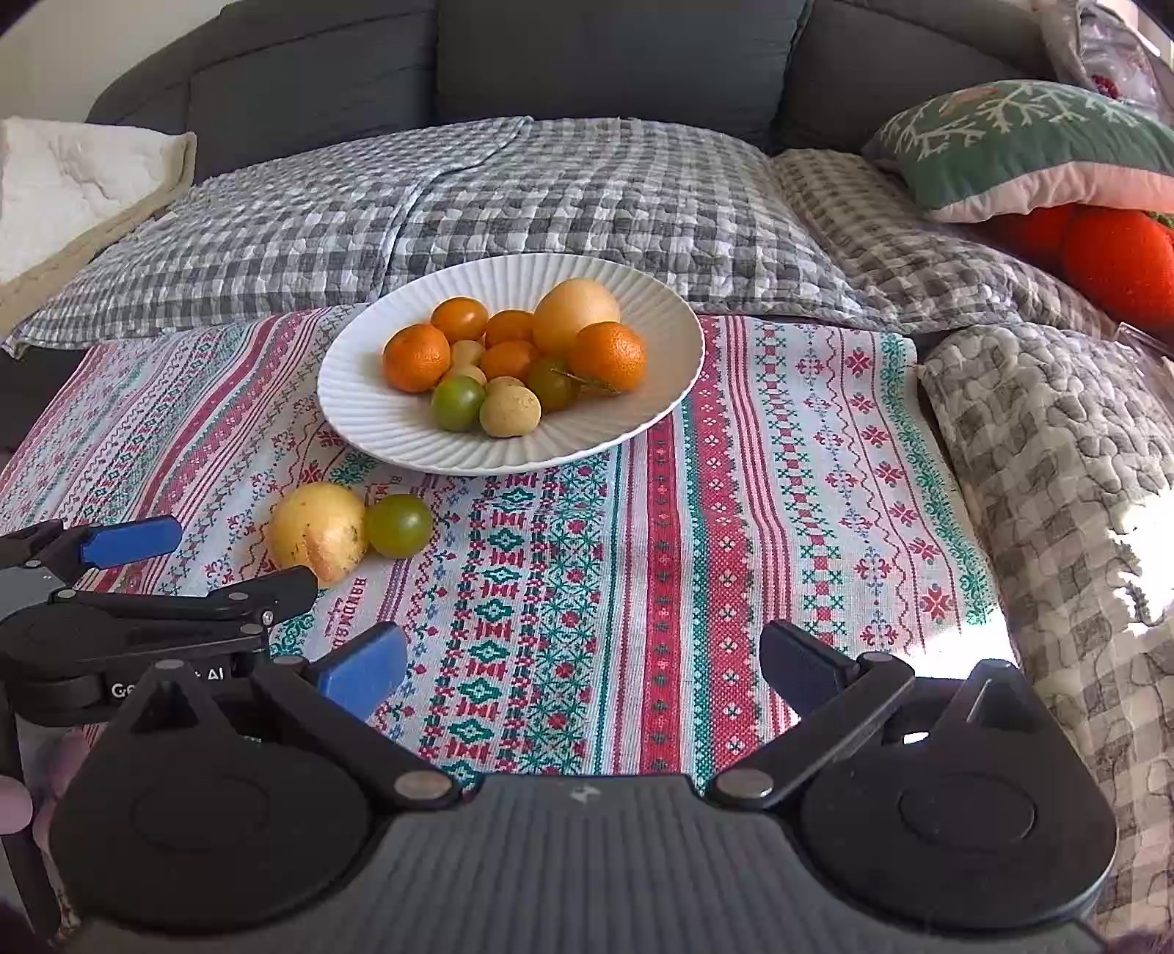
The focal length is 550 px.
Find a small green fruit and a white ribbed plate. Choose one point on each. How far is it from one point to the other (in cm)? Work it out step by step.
Small green fruit: pixel (398, 523), depth ≈ 22.5 cm
White ribbed plate: pixel (352, 410), depth ≈ 25.7 cm
Gap across the image ≈ 6.7 cm
Depth gap = 25.7 - 22.5 = 3.2 cm
Total distance = √(gap across the image² + depth gap²) = √(6.7² + 3.2²) = 7.4 cm
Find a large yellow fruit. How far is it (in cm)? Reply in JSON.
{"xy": [316, 531], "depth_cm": 21.1}
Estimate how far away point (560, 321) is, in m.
0.28
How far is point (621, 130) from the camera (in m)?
0.61
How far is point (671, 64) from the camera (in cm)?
59.1
